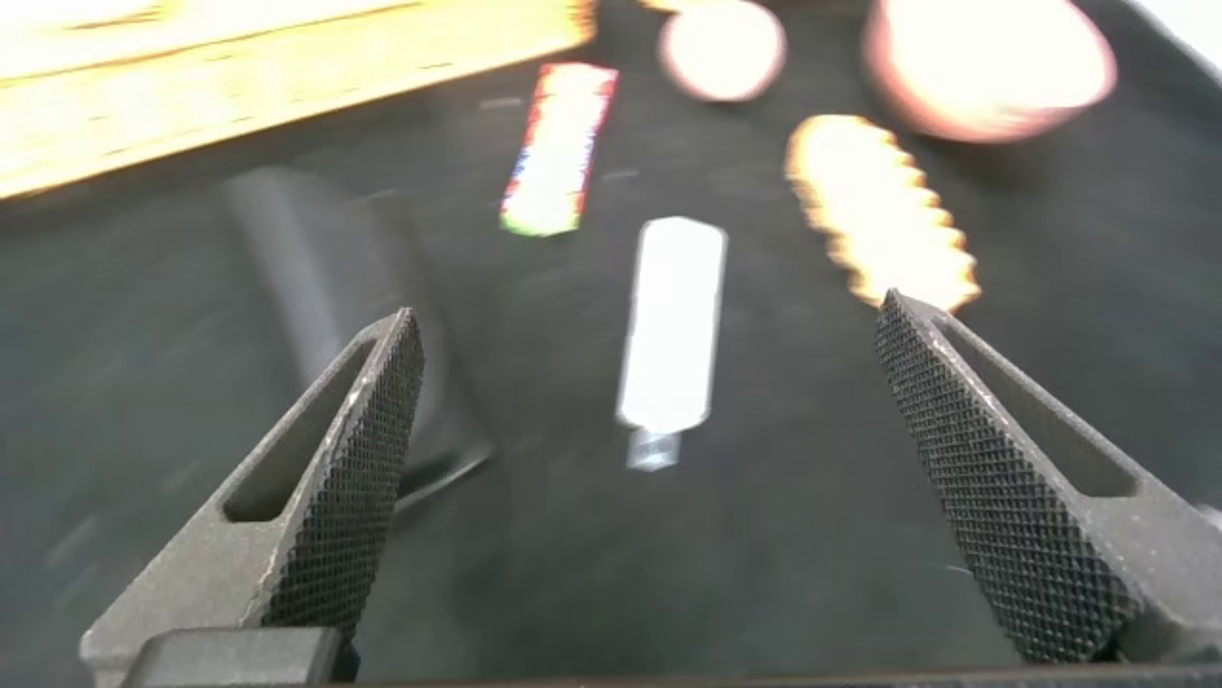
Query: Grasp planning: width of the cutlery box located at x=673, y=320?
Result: 51 mm
